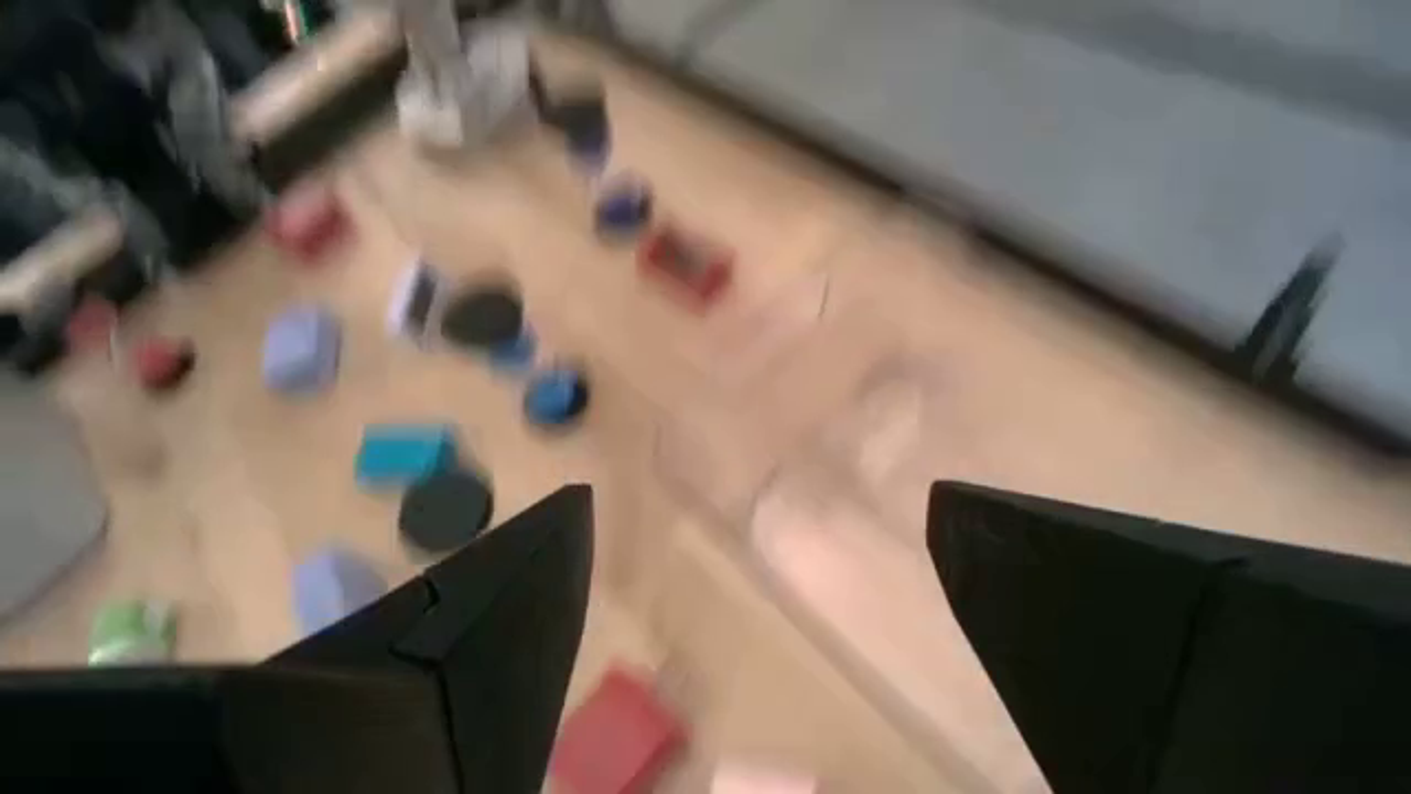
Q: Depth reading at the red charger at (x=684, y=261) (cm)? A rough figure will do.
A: 47
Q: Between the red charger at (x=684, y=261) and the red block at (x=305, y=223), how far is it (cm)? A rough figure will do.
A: 34
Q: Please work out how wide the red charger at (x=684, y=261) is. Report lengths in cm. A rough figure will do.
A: 4
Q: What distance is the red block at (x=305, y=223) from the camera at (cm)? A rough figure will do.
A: 59
